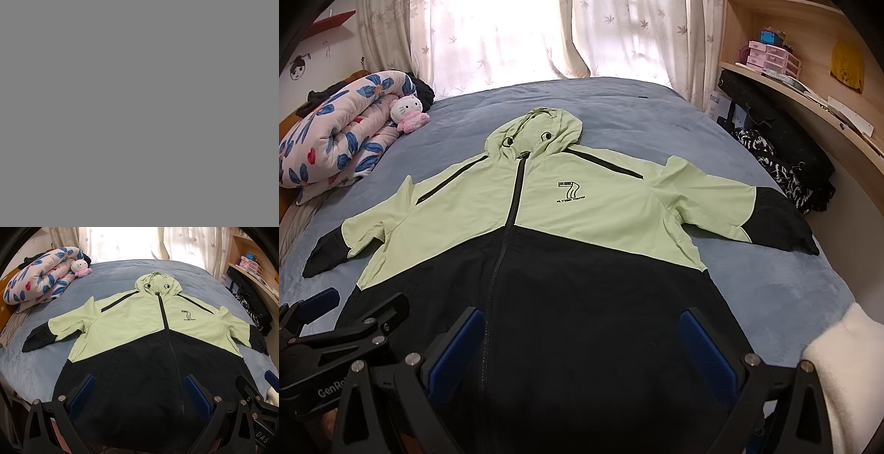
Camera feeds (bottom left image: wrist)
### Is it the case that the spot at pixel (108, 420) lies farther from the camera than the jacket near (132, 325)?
no

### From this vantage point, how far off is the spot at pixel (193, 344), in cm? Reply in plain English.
From the viewpoint of this photo, the spot at pixel (193, 344) is 28.4 cm away.

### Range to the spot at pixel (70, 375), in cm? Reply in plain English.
Relative to the camera, the spot at pixel (70, 375) sits at a depth of 23.1 cm.

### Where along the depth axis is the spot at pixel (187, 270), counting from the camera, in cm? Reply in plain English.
The spot at pixel (187, 270) is at a depth of 74.3 cm.

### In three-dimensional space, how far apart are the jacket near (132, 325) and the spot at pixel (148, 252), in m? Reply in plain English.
The segment joining the jacket near (132, 325) and the spot at pixel (148, 252) has a length of 1.174 m.

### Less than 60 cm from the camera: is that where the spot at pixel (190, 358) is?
yes

